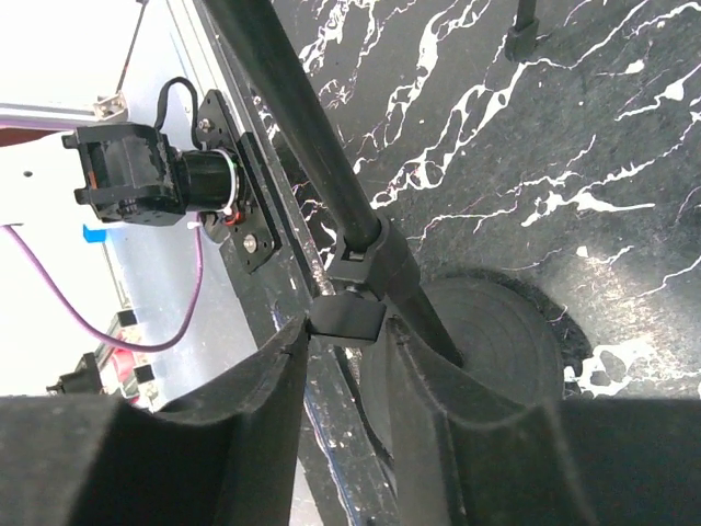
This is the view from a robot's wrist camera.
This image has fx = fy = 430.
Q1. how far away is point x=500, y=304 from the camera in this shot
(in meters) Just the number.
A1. 0.251

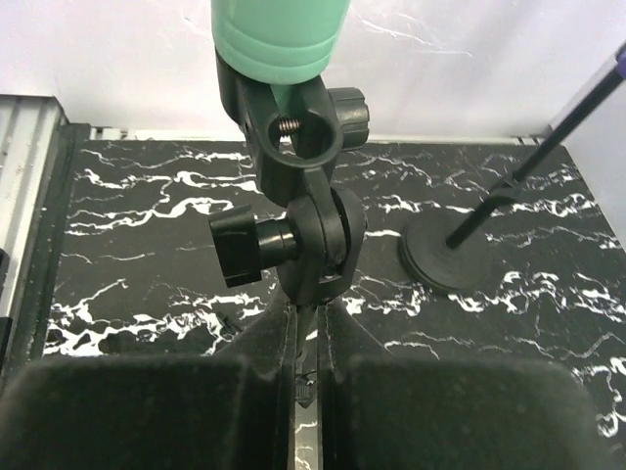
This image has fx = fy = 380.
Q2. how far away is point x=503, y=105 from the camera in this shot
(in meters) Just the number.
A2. 0.592

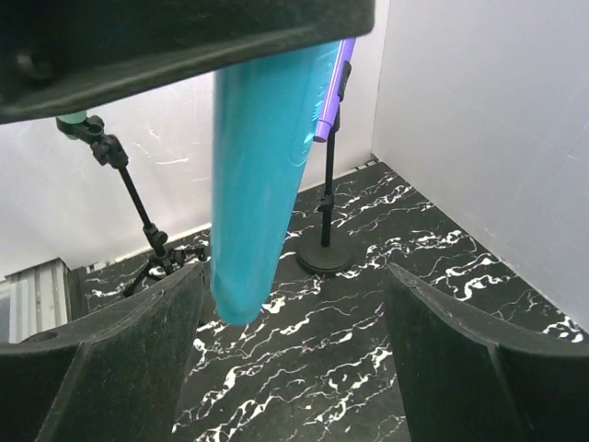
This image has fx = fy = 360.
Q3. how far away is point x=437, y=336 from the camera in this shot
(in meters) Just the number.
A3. 0.090

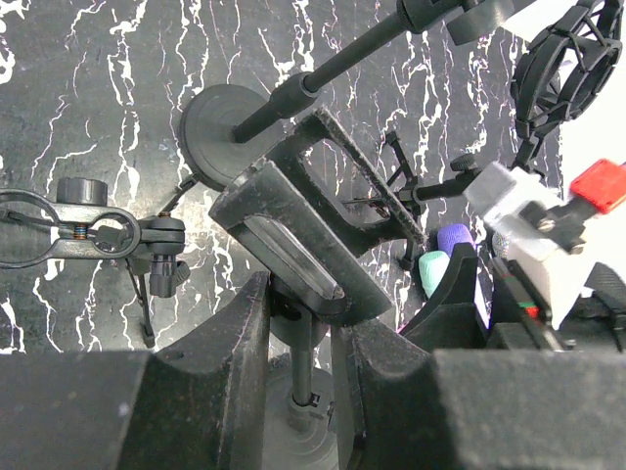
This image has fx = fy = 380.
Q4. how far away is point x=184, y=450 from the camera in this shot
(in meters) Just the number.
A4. 0.047

